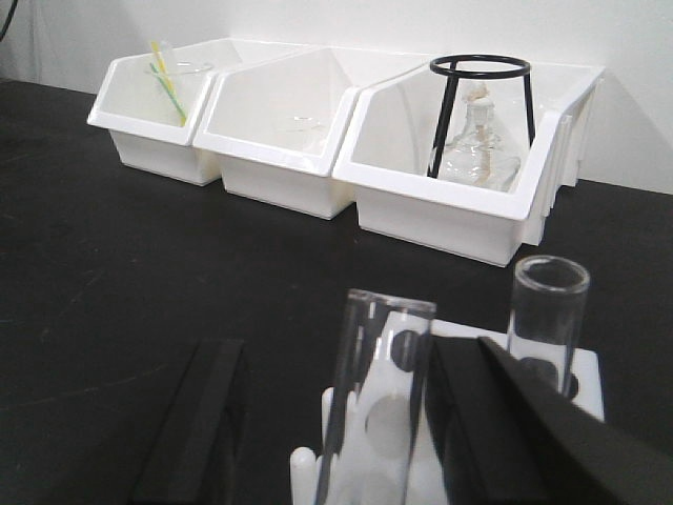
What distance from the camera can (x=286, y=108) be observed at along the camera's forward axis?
0.58m

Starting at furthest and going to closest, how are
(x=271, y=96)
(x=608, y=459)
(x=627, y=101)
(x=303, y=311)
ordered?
(x=271, y=96)
(x=627, y=101)
(x=303, y=311)
(x=608, y=459)

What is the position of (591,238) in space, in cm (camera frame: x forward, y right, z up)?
(42.9, 20.8, -0.2)

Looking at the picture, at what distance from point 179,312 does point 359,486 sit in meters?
0.26

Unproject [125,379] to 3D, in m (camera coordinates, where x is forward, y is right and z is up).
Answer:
(0.300, -0.120, -0.082)

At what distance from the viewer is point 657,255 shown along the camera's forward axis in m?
0.40

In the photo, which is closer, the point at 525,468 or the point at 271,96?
the point at 525,468

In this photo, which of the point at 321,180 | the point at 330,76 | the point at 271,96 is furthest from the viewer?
the point at 330,76

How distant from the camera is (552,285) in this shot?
13.2 centimetres

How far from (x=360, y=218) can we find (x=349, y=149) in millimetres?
62

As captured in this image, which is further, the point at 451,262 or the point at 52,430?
the point at 451,262

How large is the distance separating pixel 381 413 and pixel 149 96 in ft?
1.90

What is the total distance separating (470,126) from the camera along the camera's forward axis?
0.45 metres

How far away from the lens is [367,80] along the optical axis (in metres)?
0.61

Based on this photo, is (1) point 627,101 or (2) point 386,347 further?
(1) point 627,101

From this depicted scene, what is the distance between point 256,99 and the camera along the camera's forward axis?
534 mm

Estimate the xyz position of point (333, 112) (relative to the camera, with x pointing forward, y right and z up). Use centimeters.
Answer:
(63.9, -0.3, 15.2)

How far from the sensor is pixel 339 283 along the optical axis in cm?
37.9

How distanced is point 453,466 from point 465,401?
0.01m

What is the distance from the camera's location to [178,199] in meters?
0.52

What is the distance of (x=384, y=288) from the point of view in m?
0.37

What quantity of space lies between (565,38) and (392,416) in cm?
49.1

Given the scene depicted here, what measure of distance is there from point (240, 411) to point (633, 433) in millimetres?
238
